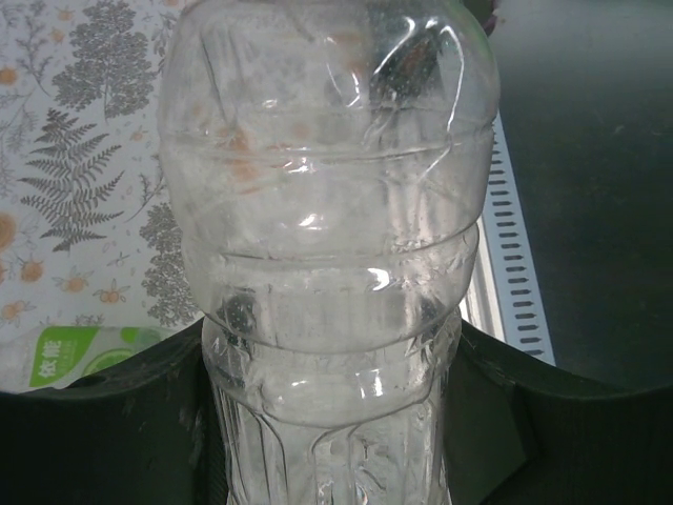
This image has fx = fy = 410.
(1) camera to the spot at (x=587, y=104) distance pls
In millimeters, please.
Solution: That's 439 millimeters.
(2) Tell me the distance from the viewpoint to the spot at (x=481, y=273). In millimeters, please.
Solution: It's roughly 383 millimeters from the lens.
(3) Between the spot at (x=459, y=451) and the spot at (x=531, y=308), which is nearer the lens?
Solution: The spot at (x=459, y=451).
(4) Compare the depth of the spot at (x=39, y=80) and the spot at (x=460, y=488); which is closer to the camera?
Solution: The spot at (x=460, y=488), it seems.
